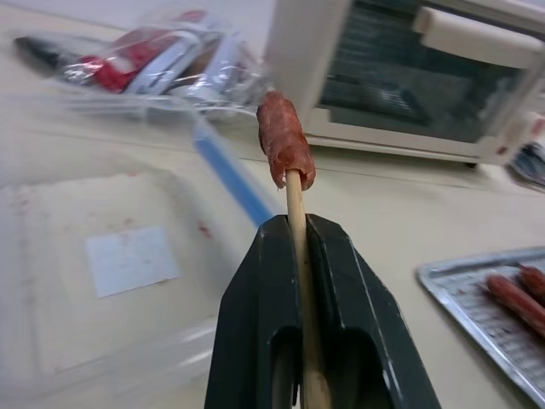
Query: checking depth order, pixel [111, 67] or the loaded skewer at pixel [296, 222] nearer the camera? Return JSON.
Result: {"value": "loaded skewer at pixel [296, 222]"}
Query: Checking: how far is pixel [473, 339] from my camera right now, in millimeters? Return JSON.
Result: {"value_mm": 260}
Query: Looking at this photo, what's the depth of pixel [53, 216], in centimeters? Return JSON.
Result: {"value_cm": 24.5}
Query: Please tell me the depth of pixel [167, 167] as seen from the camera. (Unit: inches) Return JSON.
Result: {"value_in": 12.9}
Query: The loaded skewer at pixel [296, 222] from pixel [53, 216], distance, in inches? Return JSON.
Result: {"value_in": 9.0}
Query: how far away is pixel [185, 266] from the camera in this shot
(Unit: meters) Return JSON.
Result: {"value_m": 0.242}
